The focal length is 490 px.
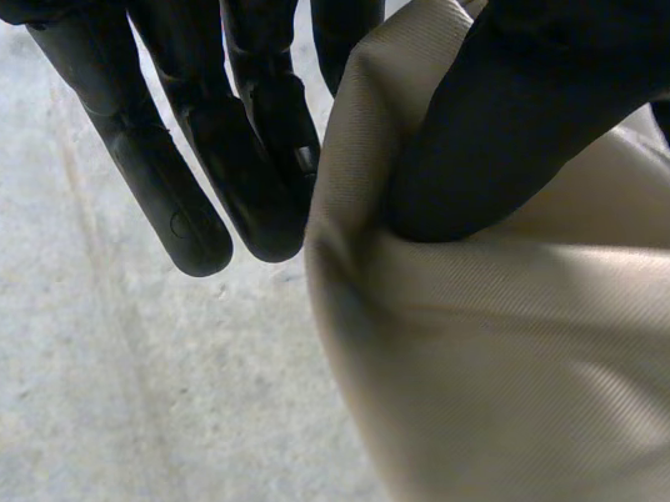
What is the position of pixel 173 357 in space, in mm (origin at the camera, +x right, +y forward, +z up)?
(-260, 780, -172)

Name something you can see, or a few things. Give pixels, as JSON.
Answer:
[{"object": "shorts", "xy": [553, 386]}]

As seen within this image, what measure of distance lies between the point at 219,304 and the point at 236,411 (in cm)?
18.3

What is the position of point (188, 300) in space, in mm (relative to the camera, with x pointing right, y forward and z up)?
(-247, 819, -83)

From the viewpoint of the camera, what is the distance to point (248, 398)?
2.681 feet

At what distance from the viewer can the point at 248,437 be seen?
798mm

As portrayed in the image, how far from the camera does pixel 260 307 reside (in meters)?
0.878

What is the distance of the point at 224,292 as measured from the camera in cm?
85.3

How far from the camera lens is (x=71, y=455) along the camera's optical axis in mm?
674

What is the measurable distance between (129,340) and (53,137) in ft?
1.158

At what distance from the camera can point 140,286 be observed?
78.9cm

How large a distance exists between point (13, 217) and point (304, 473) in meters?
0.618

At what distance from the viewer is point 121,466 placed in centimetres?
69.9

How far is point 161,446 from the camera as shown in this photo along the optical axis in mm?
733

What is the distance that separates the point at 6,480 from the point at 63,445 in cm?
7.4
